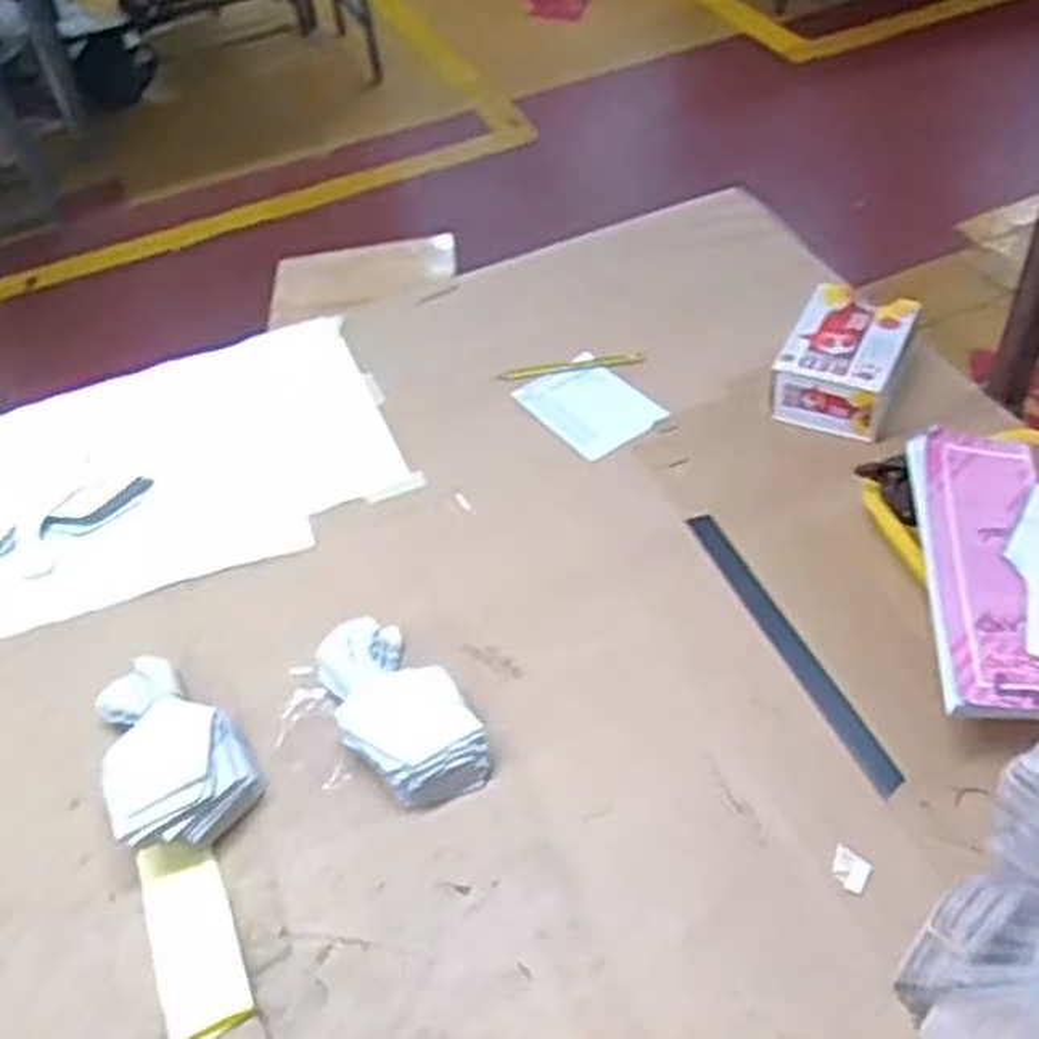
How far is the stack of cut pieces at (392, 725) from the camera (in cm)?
86.1
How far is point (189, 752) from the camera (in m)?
0.811
